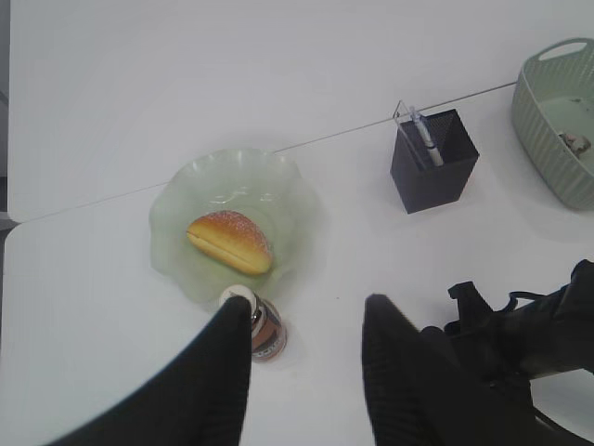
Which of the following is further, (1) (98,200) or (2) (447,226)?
(1) (98,200)

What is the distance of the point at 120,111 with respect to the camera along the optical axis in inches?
29.30

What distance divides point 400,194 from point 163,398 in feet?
1.885

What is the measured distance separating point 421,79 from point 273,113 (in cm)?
23.7

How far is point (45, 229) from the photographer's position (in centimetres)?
65.7

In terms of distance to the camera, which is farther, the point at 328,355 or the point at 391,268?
the point at 391,268

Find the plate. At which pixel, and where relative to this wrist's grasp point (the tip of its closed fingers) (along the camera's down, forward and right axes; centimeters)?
[186, 209], offset (-2.9, 49.1, -15.2)

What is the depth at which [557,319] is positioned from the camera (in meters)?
0.331

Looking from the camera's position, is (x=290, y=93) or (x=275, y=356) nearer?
(x=275, y=356)

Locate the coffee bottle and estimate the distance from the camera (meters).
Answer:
[260,327], 0.443 meters

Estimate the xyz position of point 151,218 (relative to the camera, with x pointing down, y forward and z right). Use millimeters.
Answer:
(14, 579, -184)

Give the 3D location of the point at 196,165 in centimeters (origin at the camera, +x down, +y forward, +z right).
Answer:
(-5.6, 61.5, -13.6)

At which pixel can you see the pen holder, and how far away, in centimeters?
(432, 190), 56.4 centimeters

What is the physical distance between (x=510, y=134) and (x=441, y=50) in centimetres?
18.3

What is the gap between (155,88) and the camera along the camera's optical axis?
76.0 cm

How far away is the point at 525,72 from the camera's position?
600mm

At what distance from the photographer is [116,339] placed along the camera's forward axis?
0.572 meters

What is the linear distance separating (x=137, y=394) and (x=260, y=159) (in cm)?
55.1

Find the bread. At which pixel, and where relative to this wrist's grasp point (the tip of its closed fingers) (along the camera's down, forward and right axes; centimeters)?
(229, 242), offset (0.9, 42.8, -8.4)

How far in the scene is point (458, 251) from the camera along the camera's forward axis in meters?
0.580

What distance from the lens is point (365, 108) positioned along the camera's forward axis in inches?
27.53
